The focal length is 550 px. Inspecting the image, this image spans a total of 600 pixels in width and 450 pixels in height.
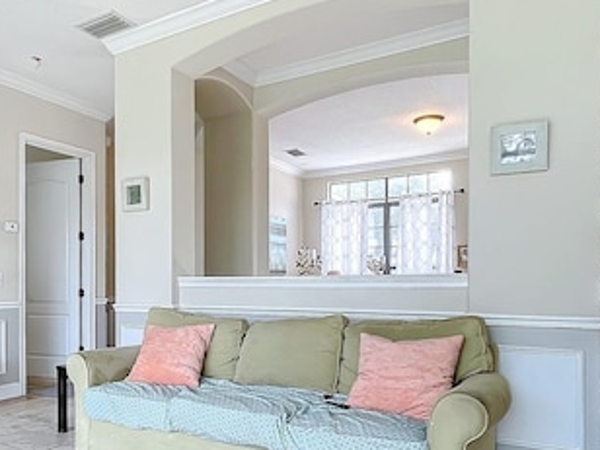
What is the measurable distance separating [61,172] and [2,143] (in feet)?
3.02

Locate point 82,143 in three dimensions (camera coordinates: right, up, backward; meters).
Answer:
(-2.26, 0.84, -5.45)

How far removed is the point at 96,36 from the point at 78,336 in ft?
9.68

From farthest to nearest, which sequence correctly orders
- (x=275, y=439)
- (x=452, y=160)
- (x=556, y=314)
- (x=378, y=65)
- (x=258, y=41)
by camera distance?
(x=452, y=160)
(x=378, y=65)
(x=258, y=41)
(x=556, y=314)
(x=275, y=439)

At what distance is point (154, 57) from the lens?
402 centimetres

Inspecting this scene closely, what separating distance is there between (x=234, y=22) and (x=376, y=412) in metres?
2.64

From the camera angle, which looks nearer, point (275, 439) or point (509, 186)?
point (275, 439)

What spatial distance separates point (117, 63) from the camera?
4.19m

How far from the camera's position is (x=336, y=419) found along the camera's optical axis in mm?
2258

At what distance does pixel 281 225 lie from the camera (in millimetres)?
9234

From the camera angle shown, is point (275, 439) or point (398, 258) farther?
point (398, 258)

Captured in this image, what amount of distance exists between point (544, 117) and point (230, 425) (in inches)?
81.4

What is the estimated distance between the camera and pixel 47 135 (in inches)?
199

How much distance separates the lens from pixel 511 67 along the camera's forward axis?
118 inches

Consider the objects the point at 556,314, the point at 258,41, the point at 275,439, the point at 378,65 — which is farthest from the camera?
the point at 378,65

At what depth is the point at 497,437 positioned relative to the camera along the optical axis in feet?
9.26

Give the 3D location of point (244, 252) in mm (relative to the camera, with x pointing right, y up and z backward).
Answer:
(-554, -274, -5161)

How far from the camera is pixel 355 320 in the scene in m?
3.23

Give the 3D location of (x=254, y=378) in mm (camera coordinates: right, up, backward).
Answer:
(-264, -858, -2951)

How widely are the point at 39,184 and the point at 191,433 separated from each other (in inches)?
160

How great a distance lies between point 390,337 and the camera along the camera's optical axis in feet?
9.18

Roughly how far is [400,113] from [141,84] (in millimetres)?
3653

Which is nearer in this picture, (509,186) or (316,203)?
(509,186)
